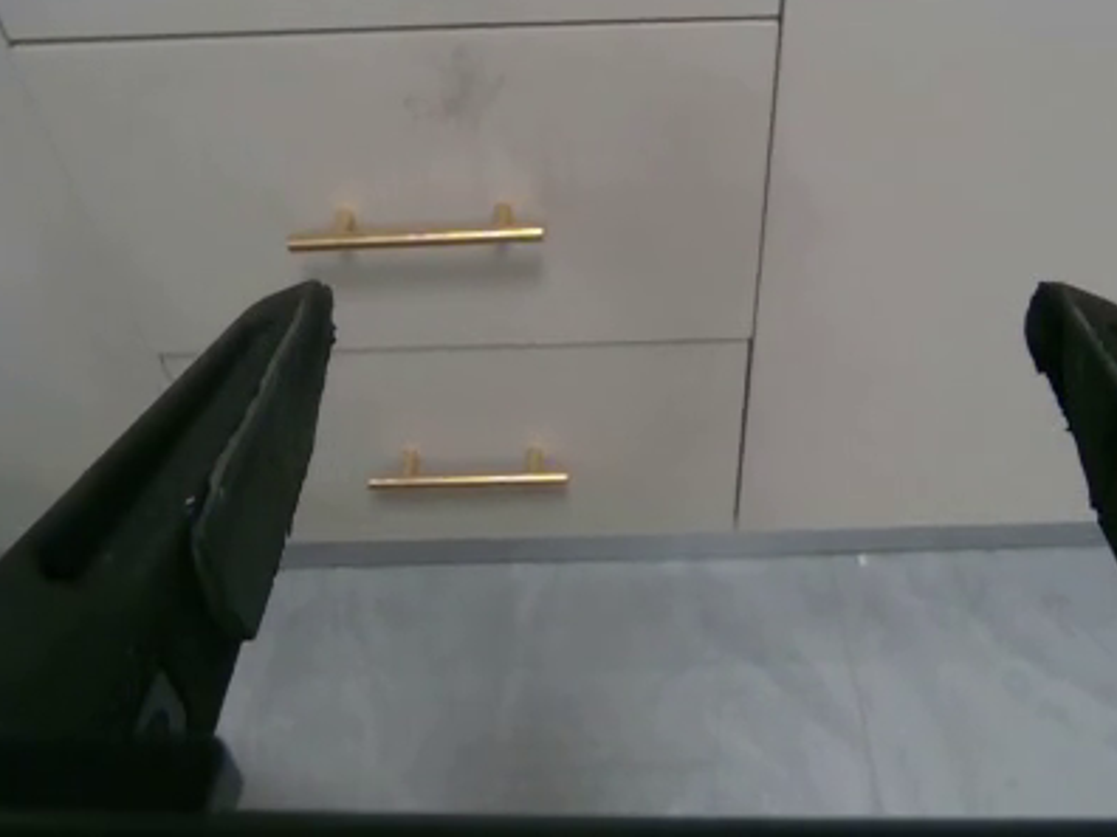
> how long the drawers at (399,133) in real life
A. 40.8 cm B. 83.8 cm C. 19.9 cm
A. 40.8 cm
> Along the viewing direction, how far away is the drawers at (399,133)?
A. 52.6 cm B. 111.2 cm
A. 52.6 cm
